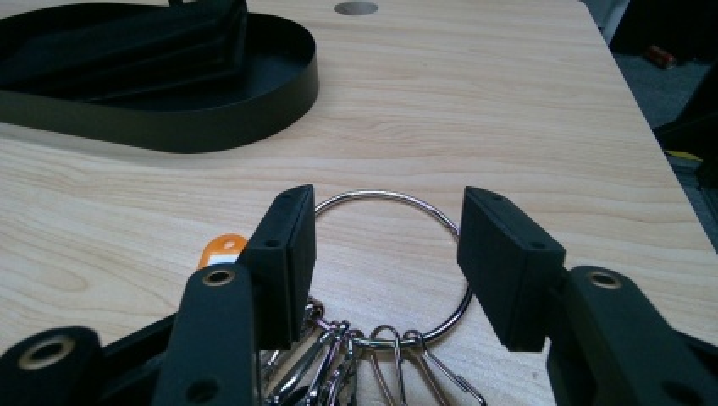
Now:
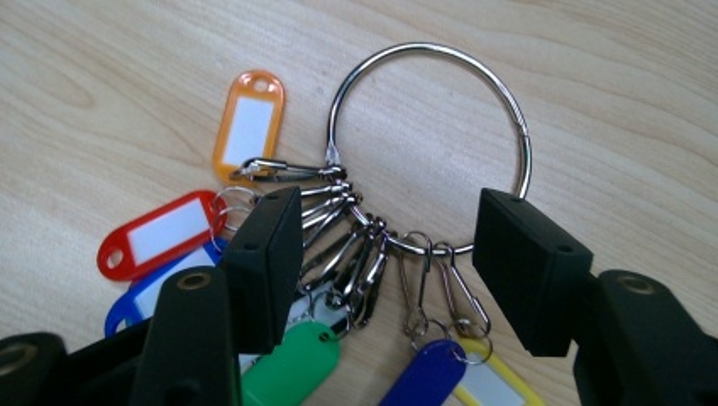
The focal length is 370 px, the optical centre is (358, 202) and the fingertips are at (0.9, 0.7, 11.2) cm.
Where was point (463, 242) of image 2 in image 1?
[429, 329]
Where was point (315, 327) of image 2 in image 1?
out of view
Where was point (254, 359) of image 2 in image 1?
out of view
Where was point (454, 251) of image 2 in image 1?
[423, 337]
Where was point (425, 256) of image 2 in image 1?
[396, 347]
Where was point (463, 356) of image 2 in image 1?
out of view
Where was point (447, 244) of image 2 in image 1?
[416, 331]
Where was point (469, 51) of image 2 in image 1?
[394, 189]
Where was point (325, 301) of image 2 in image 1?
out of view
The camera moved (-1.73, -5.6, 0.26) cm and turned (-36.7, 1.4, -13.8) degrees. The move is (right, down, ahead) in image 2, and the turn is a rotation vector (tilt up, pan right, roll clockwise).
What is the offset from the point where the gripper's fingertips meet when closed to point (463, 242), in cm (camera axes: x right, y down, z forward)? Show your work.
Match in image 1: (429, 329)
Lens distortion: small
Corrected for the turn = (429, 329) rotated by (36.7, -1.4, 13.8) degrees = (416, 98)
Disparity in y = 98 - 242 = -144 px
Pixels from centre = 98 - 202 = -104 px
Depth = (focal length * move down - pixels from centre * move ahead) / disparity = (370 * (-5.6) - (-104) * 0.26) / (-144) = (-2072 - (-27.04)) / (-144) = -2044.96 / (-144) = 14.2 cm
Right of the camera = (x - centre x) * depth / focal length = (463 - 358) * 14.2 / 370 = 4.0 cm
Down from the camera = (y - centre y) * depth / focal length = (242 - 202) * 14.2 / 370 = 1.5 cm
From the fingertips = (right, down, depth) - fingertips = (4.0, 1.5, 14.2) - (0.9, 0.7, 11.2) = (3.1, 0.8, 3.0) cm
Between the fingers? no
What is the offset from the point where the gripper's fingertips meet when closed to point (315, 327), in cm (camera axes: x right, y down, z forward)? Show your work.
Match in image 1: out of view, so can't triangulate
Depth: about 12.9 cm
Right of the camera = (x - centre x) * depth / focal length = (315 - 358) * 12.9 / 370 = -1.5 cm
Down from the camera = (y - centre y) * depth / focal length = (327 - 202) * 12.9 / 370 = 4.4 cm
From the fingertips = (right, down, depth) - fingertips = (-1.5, 4.4, 12.9) - (0.9, 0.7, 11.2) = (-2.4, 3.7, 1.7) cm
Between the fingers? no
